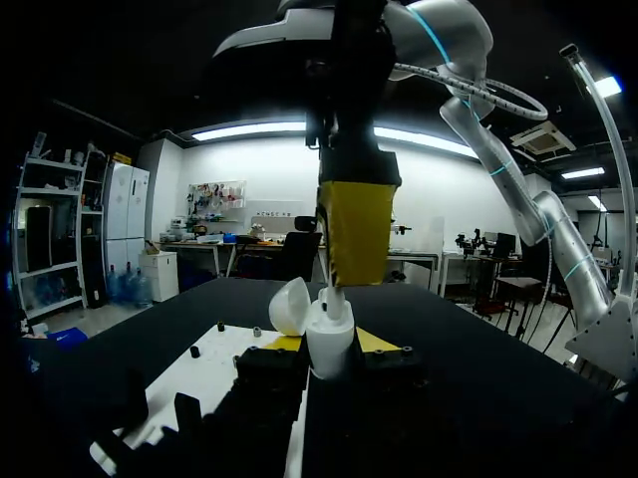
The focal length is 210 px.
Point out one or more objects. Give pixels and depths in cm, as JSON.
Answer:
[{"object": "glossy white rounded earbud case", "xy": [329, 342], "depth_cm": 9.1}]

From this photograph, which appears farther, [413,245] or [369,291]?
[413,245]

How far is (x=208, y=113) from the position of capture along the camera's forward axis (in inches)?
96.25

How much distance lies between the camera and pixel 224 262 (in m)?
2.838

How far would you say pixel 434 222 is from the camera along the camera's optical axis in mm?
2818

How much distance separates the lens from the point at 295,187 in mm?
3028

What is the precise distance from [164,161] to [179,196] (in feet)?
2.408

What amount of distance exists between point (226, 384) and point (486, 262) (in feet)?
10.976

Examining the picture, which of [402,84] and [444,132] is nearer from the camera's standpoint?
[402,84]

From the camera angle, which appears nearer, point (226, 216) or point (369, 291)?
point (369, 291)

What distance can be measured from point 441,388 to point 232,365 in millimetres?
233

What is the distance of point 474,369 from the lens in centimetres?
19.2

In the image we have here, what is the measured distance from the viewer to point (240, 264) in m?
2.526

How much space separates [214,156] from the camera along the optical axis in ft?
9.748

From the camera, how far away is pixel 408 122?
2579 millimetres

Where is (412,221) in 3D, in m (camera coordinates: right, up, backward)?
(1.209, 0.451, -3.070)

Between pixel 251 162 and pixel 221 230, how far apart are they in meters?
1.186

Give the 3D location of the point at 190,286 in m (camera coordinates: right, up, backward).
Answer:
(-1.926, -0.480, -2.340)
